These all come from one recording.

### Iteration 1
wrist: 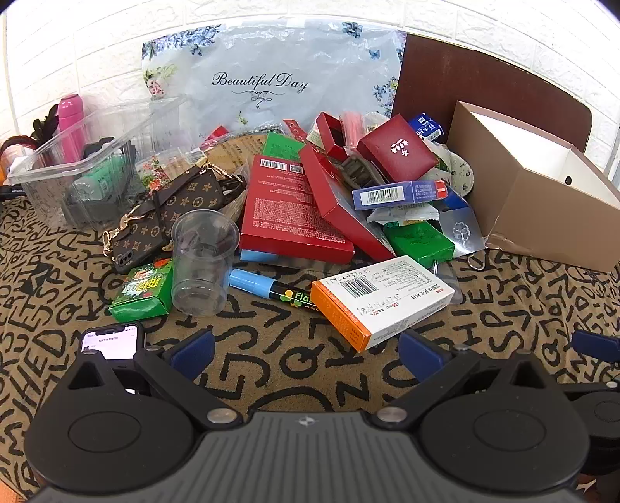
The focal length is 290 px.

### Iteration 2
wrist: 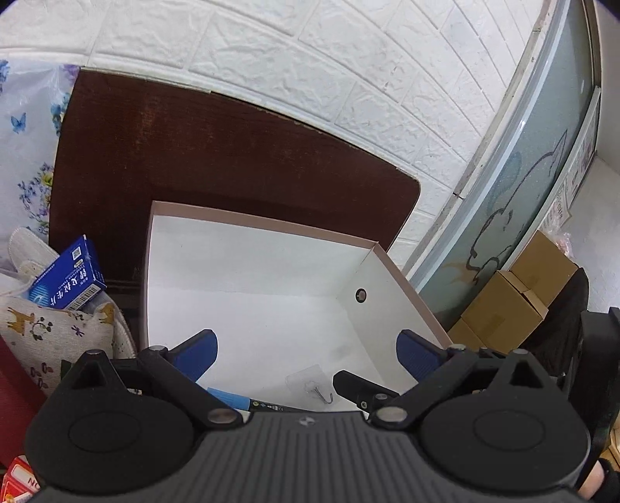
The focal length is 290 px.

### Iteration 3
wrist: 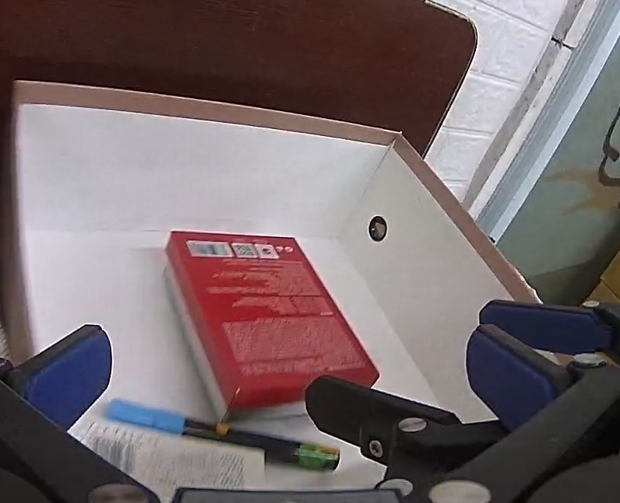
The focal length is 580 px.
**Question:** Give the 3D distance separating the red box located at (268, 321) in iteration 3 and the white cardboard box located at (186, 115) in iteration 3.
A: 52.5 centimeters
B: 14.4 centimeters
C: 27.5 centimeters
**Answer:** B: 14.4 centimeters

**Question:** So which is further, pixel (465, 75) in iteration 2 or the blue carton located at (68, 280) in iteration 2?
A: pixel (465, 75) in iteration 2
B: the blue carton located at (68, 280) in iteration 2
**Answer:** A: pixel (465, 75) in iteration 2

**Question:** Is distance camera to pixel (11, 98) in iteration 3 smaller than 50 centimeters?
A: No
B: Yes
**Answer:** B: Yes

